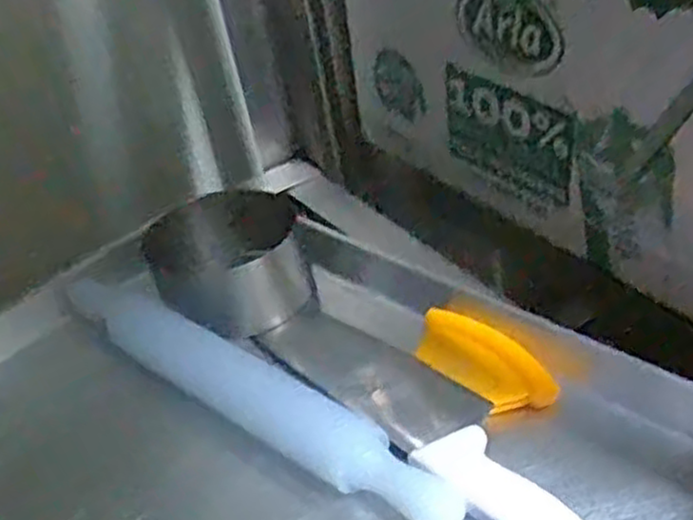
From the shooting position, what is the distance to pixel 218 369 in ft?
1.49

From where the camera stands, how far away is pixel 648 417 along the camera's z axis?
1.313 feet

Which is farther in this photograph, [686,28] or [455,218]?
[455,218]

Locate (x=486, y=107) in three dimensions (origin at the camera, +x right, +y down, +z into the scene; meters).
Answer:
(0.103, -0.104, 0.563)

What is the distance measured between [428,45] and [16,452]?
0.40 m

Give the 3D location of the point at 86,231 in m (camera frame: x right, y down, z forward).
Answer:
(-0.211, -0.017, 0.680)

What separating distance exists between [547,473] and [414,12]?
35.4cm

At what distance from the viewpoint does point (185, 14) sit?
2.222 feet

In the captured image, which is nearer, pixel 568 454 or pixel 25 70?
pixel 568 454

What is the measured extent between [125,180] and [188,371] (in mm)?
279

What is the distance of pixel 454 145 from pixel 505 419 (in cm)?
26.1

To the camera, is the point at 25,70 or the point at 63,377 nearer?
the point at 63,377

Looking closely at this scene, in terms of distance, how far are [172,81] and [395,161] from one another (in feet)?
0.64

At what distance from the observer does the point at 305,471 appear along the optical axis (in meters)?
0.40

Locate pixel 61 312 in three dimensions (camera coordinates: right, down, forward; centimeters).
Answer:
(-19.4, 4.1, 55.5)

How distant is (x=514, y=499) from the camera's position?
352mm

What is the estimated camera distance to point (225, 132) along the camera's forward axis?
72.5cm

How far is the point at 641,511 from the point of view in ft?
1.19

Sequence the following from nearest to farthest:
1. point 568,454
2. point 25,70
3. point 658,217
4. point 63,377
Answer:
1. point 568,454
2. point 658,217
3. point 63,377
4. point 25,70

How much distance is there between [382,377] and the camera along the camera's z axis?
44.6 centimetres

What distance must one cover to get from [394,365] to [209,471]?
4.90 inches

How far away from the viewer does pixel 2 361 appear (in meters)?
0.52

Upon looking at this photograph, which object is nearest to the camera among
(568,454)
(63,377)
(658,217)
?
(568,454)
